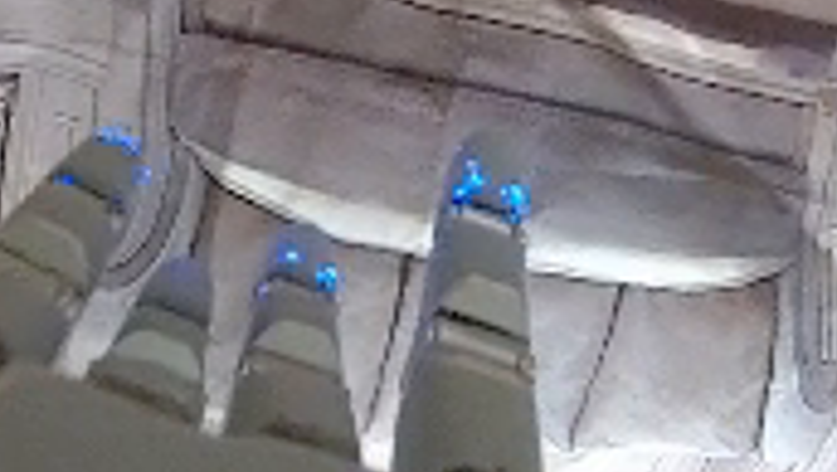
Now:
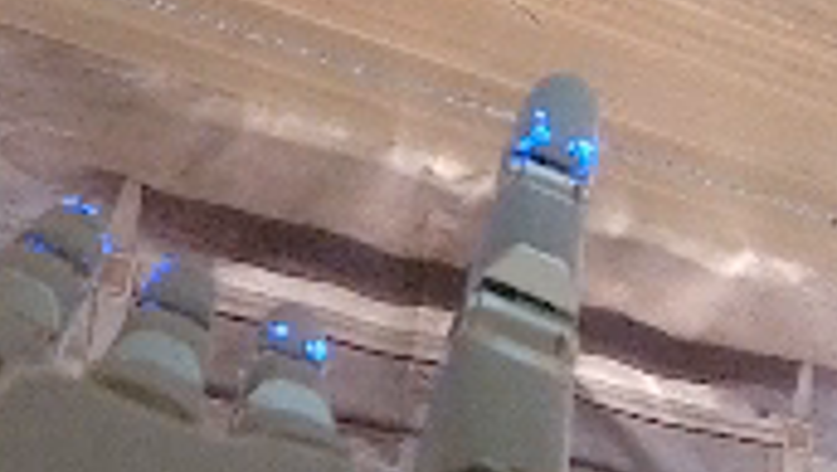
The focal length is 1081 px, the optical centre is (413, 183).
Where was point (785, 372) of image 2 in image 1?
[825, 36]
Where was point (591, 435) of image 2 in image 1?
[632, 96]
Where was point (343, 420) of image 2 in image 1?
[395, 72]
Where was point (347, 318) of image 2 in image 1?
out of view
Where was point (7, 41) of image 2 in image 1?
out of view
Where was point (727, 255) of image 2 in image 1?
out of view
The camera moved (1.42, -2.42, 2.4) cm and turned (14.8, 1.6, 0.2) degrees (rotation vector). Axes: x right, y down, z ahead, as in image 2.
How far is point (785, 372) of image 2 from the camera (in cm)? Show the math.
Match in image 1: (825, 36)
Lens distortion: small, but non-square pixels can throw off triangulation
Depth by eye ≈ 91.8 cm
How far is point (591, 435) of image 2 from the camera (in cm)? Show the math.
Match in image 1: (632, 96)
Lens distortion: small, but non-square pixels can throw off triangulation
Depth by eye ≈ 83.3 cm
